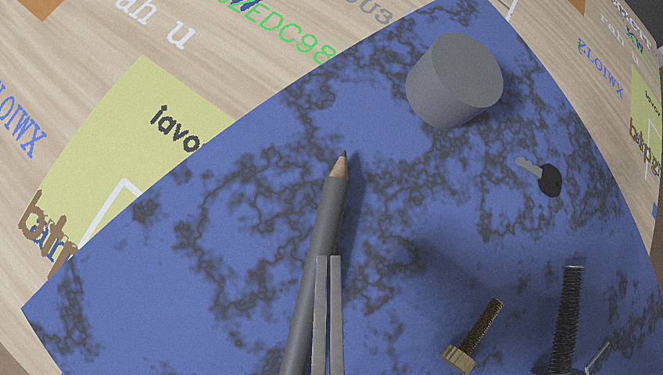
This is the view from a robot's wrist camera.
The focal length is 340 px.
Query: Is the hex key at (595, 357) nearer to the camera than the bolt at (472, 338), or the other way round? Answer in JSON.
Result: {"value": "bolt"}
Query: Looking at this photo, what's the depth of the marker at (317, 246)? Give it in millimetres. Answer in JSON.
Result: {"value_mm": 145}
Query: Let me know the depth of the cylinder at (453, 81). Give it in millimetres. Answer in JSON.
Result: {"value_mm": 151}
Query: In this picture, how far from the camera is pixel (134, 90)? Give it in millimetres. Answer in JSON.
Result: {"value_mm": 151}
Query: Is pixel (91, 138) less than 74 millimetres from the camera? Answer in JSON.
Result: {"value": false}
